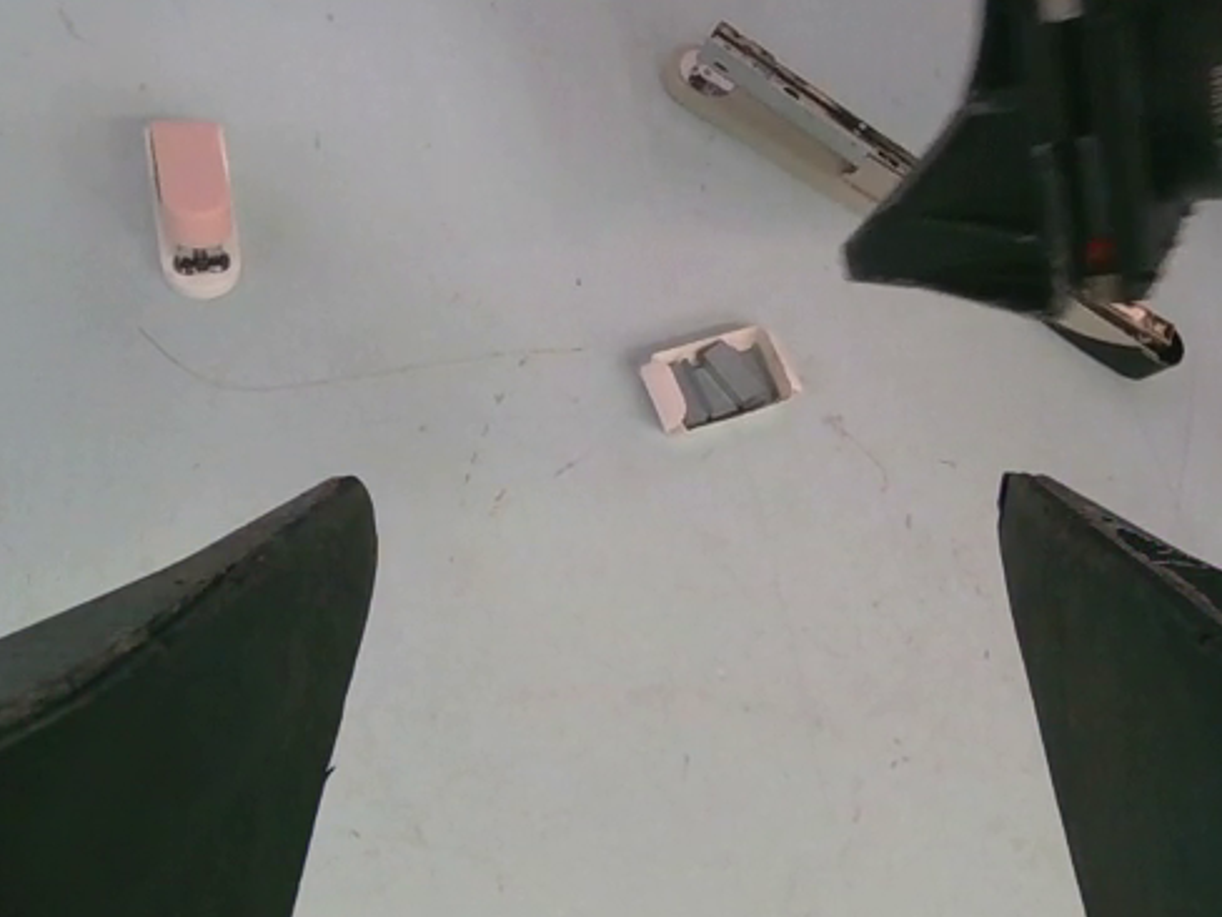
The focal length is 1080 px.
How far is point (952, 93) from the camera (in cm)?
58.9
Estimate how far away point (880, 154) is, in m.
0.510
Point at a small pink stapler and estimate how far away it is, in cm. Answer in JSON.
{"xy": [186, 144], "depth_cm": 38.4}
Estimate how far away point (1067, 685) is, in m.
0.121
